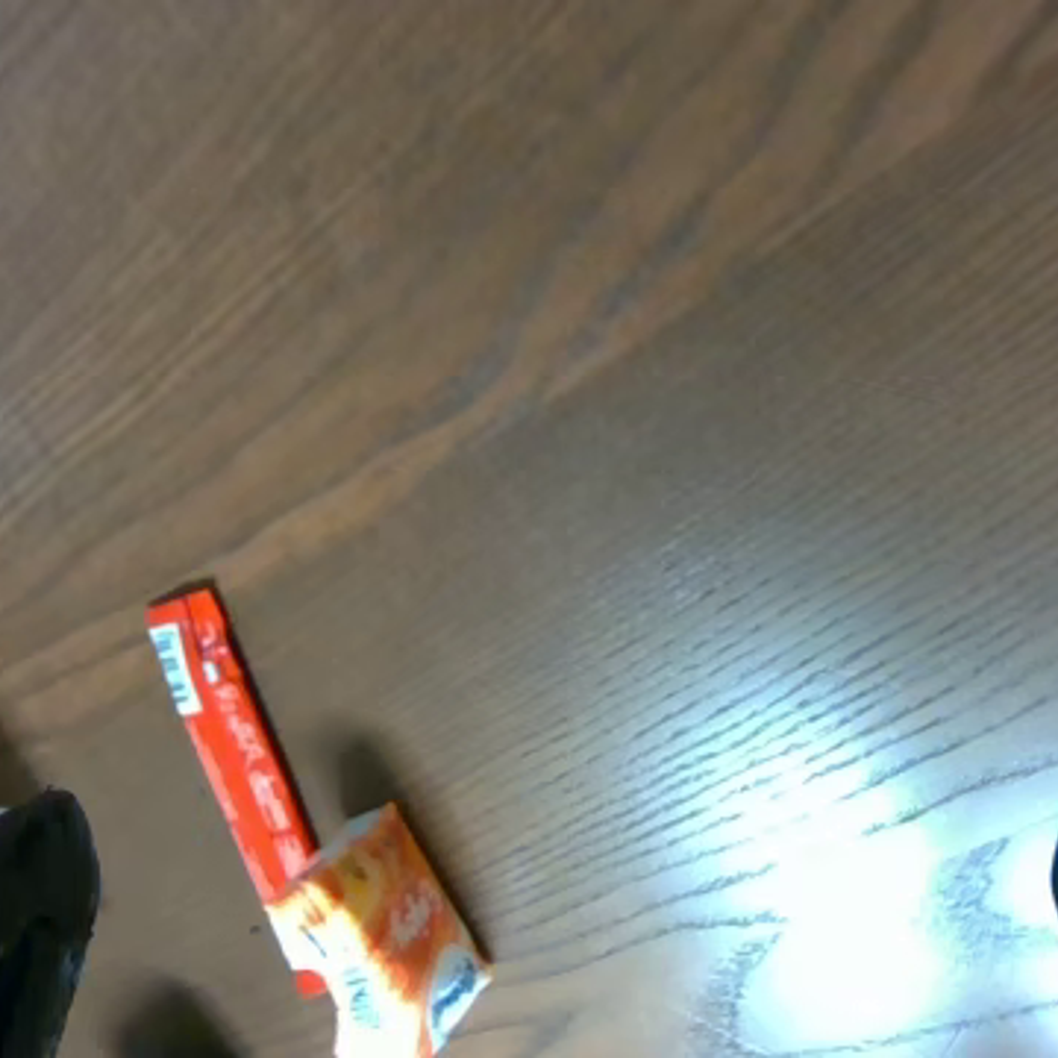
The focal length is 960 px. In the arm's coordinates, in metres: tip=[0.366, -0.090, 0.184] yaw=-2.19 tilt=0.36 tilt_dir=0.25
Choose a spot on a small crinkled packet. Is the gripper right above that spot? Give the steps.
Small crinkled packet: pixel (368, 924)
Going straight down, the gripper lands at: (749, 519)
Gap right in the picture ≈ -0.107 m
Gap up in the picture ≈ -0.127 m
Picture right, in the arm's axes = (cos(yaw), sin(yaw)) = (cos(-2.19), sin(-2.19)) = (-0.580, -0.814)
Picture up, in the arm's axes = (-sin(yaw), cos(yaw)) = (0.814, -0.580)
Move = gap right × picture right + gap up × picture up = -0.107 × (-0.580, -0.814) + (-0.127) × (0.814, -0.580) = (-0.041, 0.161) m
New position = tip + move = (0.366, -0.090) + (-0.041, 0.161) = (0.325, 0.071) m
Length of the move = √((-0.041)² + 0.161²) = 0.166 m
Lined up (within 0.02 m)? 0.166 ≥ 0.02, so no
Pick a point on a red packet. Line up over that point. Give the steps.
Red packet: pixel (210, 689)
Going straight down, the gripper lands at: (749, 519)
Gap right in the picture ≈ -0.185 m
Gap up in the picture ≈ -0.070 m
Picture right, in the arm's axes = (cos(yaw), sin(yaw)) = (cos(-2.19), sin(-2.19)) = (-0.580, -0.814)
Picture up, in the arm's axes = (-sin(yaw), cos(yaw)) = (0.814, -0.580)
Move = gap right × picture right + gap up × picture up = -0.185 × (-0.580, -0.814) + (-0.070) × (0.814, -0.580) = (0.050, 0.191) m
New position = tip + move = (0.366, -0.090) + (0.050, 0.191) = (0.416, 0.101) m
Length of the move = √(0.050² + 0.191²) = 0.197 m
Lined up before moving (within 0.02 m)? 0.197 ≥ 0.02, so no
